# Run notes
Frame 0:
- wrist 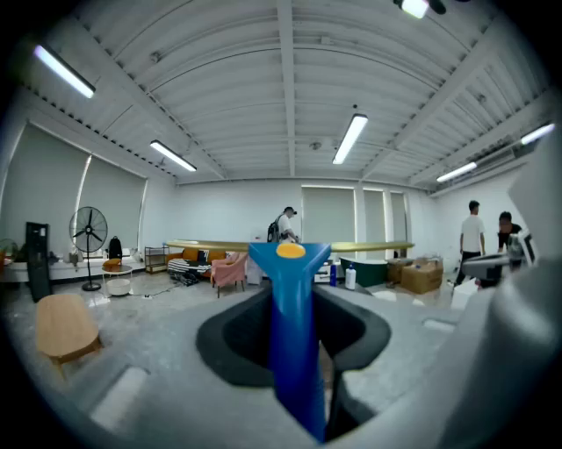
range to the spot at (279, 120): 1.6 m.
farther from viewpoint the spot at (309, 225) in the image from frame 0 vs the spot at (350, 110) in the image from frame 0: The spot at (309, 225) in the image from frame 0.
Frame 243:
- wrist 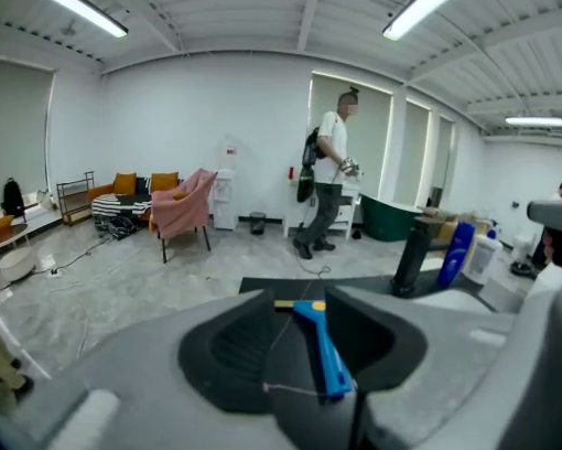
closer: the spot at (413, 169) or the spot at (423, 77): The spot at (423, 77).
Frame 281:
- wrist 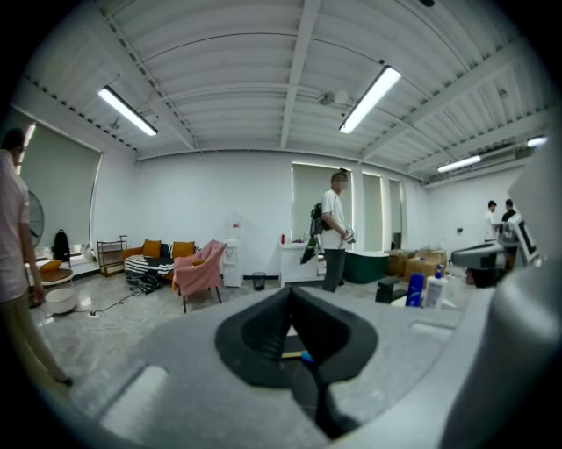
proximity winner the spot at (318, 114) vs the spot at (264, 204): The spot at (318, 114).
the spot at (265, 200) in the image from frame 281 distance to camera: 2.5 m.
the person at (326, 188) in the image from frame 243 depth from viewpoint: 1.5 m.
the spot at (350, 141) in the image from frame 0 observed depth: 1.6 m.
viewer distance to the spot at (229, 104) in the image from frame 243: 1.9 m.
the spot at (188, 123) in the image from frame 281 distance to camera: 1.5 m.
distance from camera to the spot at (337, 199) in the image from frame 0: 3.3 m.
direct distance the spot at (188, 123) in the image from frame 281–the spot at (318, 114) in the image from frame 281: 2.0 m.
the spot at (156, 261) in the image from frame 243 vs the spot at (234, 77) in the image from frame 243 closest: The spot at (156, 261) in the image from frame 243.
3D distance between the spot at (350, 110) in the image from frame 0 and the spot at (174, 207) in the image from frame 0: 4.6 m.
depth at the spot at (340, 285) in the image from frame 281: 2.1 m.
